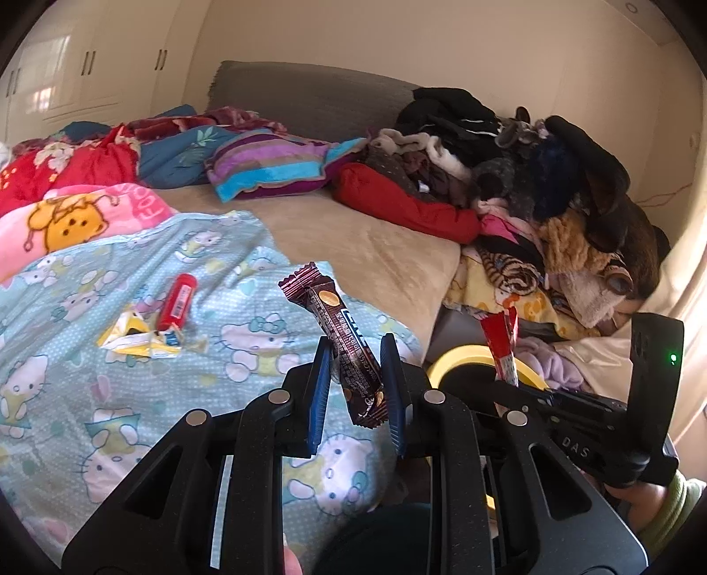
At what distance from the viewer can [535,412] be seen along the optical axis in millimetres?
139

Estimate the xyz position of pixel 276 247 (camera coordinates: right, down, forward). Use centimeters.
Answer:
(-15.3, -6.8, 52.4)

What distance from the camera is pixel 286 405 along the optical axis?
0.073 metres

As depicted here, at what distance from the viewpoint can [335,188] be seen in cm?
86.9

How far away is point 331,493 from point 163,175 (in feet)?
2.833

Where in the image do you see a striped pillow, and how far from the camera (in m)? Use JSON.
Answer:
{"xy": [274, 164], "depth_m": 0.698}

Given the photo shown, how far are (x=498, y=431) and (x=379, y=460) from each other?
234 millimetres

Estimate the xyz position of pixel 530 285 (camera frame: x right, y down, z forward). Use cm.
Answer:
(58.0, 1.2, 75.6)

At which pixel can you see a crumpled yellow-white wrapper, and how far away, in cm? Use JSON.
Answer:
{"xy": [136, 338], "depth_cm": 23.0}

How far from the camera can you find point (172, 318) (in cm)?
27.3

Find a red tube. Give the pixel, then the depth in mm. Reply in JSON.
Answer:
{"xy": [177, 300], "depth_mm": 294}

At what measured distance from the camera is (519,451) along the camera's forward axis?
0.050 meters

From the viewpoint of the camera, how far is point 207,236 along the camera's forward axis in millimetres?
458

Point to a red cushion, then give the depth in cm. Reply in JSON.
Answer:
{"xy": [397, 203], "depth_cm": 81.2}

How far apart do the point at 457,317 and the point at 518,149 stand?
2.238 ft

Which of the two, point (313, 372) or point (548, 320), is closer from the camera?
point (313, 372)

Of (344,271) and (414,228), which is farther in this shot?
(414,228)

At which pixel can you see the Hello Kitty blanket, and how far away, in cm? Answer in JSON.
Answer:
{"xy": [132, 376], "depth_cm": 21.1}

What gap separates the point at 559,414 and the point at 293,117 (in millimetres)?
1789

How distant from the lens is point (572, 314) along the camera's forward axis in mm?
709

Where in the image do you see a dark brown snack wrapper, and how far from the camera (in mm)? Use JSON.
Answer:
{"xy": [340, 336], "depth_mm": 110}

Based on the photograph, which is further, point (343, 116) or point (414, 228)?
point (343, 116)

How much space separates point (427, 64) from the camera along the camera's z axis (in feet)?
4.037
